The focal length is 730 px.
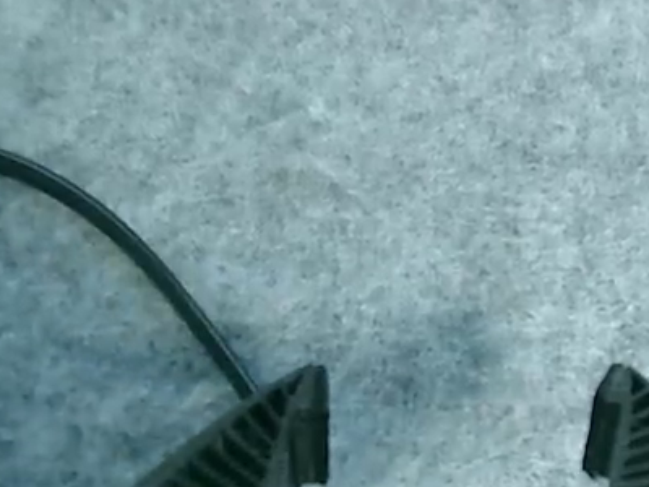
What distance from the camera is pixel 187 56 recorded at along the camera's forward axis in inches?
6.15

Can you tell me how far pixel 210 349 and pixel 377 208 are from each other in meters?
0.043

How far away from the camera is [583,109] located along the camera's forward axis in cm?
15.9

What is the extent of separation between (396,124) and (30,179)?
0.242 ft

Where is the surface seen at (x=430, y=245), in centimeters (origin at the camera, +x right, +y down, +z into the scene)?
(2.2, 0.1, 14.9)

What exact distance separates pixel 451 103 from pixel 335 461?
7.8 centimetres

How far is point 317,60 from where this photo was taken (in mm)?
158

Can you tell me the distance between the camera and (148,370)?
0.139 m

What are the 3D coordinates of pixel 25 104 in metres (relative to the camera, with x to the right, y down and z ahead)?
(-0.059, -0.028, 0.152)

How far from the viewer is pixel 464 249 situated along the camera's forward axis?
149 mm

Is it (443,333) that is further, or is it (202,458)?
(443,333)

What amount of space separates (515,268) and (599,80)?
0.049 metres

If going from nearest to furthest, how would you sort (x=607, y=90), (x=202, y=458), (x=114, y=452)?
(x=202, y=458) → (x=114, y=452) → (x=607, y=90)

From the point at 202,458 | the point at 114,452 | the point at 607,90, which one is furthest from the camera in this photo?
the point at 607,90

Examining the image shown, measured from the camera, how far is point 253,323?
14.3 centimetres

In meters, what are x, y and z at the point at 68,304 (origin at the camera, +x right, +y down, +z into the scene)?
(-0.048, 0.011, 0.142)

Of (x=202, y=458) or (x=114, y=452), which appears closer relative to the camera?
(x=202, y=458)

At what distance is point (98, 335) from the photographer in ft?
0.461

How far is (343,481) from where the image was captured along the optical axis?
0.448 ft

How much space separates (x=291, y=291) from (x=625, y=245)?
0.071m

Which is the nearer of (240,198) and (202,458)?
(202,458)

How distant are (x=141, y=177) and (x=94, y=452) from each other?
0.052 meters

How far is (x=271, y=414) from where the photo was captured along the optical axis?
109 millimetres
